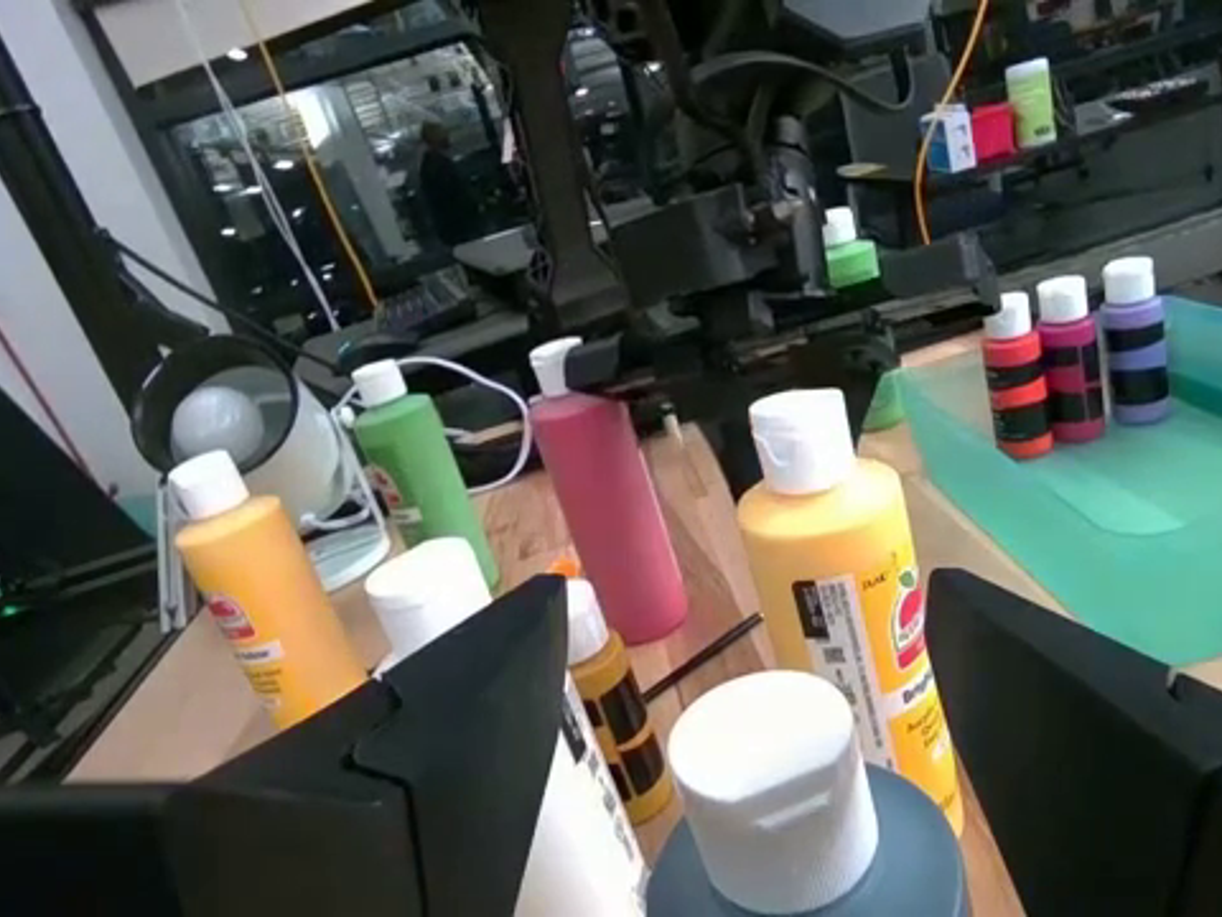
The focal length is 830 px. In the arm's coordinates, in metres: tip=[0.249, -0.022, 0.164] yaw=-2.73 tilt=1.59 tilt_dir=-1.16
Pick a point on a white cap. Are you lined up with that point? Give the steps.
White cap: at (765, 760)
Going straight down, the gripper lands at: (823, 800)
Error right in the picture: about -0.007 m
Error up in the picture: about 0.005 m
Picture right, in the arm's axes = (cos(yaw), sin(yaw)) = (cos(-2.73), sin(-2.73)) = (-0.916, -0.400)
Picture up, in the arm's axes = (-sin(yaw), cos(yaw)) = (0.400, -0.916)
Move = error right * picture right + error up * picture up = -0.007 * (-0.916, -0.400) + 0.005 * (0.400, -0.916) = (0.008, -0.002) m
Target = tip + move = (0.249, -0.022) + (0.008, -0.002) = (0.257, -0.024) m
Distance to move = sqrt(0.008^2 + (-0.002)^2) = 0.008 m
Lined up (within 0.02 m)? 0.008 < 0.02, so yes
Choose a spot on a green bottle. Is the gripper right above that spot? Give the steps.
Green bottle: at (416, 475)
Going straight down, the gripper lands at: (823, 800)
Error right in the picture: about -0.207 m
Error up in the picture: about 0.379 m
Picture right, in the arm's axes = (cos(yaw), sin(yaw)) = (cos(-2.73), sin(-2.73)) = (-0.916, -0.400)
Picture up, in the arm's axes = (-sin(yaw), cos(yaw)) = (0.400, -0.916)
Move = error right * picture right + error up * picture up = -0.207 * (-0.916, -0.400) + 0.379 * (0.400, -0.916) = (0.341, -0.264) m
Target = tip + move = (0.249, -0.022) + (0.341, -0.264) = (0.590, -0.286) m
Distance to move = sqrt(0.341^2 + (-0.264)^2) = 0.431 m
Lined up (within 0.02 m)? 0.431 >= 0.02, so no
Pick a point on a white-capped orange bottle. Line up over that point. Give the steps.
White-capped orange bottle: at (240, 546)
Going straight down, the gripper lands at: (823, 800)
Error right in the picture: about -0.236 m
Error up in the picture: about 0.240 m
Picture right, in the arm's axes = (cos(yaw), sin(yaw)) = (cos(-2.73), sin(-2.73)) = (-0.916, -0.400)
Picture up, in the arm's axes = (-sin(yaw), cos(yaw)) = (0.400, -0.916)
Move = error right * picture right + error up * picture up = -0.236 * (-0.916, -0.400) + 0.240 * (0.400, -0.916) = (0.312, -0.125) m
Target = tip + move = (0.249, -0.022) + (0.312, -0.125) = (0.561, -0.147) m
Distance to move = sqrt(0.312^2 + (-0.125)^2) = 0.336 m
Lined up already (within 0.02 m)? 0.336 >= 0.02, so no
